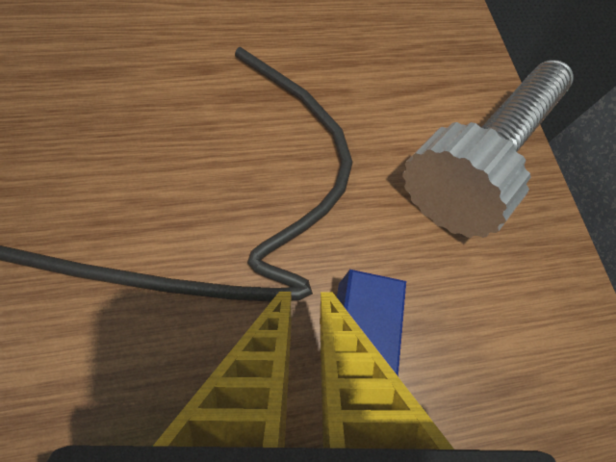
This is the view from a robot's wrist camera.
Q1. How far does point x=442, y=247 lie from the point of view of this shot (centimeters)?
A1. In camera coordinates, point x=442, y=247 has a depth of 18.0 cm.

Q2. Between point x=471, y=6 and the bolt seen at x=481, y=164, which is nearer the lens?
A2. Between the bolt seen at x=481, y=164 and point x=471, y=6, the one closer to the camera is the bolt seen at x=481, y=164.

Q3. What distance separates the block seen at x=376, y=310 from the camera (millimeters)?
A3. The estimated depth of the block seen at x=376, y=310 from the camera is 139 mm.

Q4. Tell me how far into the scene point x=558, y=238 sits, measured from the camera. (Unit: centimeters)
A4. From the viewpoint of this photo, point x=558, y=238 is 18.8 cm away.

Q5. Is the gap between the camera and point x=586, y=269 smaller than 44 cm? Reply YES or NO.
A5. YES

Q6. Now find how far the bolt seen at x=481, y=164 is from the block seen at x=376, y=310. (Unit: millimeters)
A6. As the crow flies, the block seen at x=376, y=310 to the bolt seen at x=481, y=164 is 68 mm.

